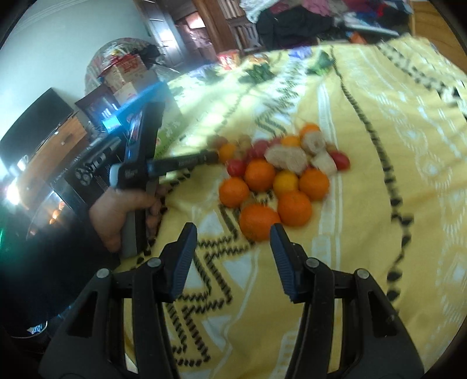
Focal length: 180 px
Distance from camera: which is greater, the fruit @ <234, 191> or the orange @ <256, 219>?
The fruit lies farther out.
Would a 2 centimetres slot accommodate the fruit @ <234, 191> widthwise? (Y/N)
N
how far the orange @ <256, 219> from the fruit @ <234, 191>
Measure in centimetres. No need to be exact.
The distance is about 6 centimetres.
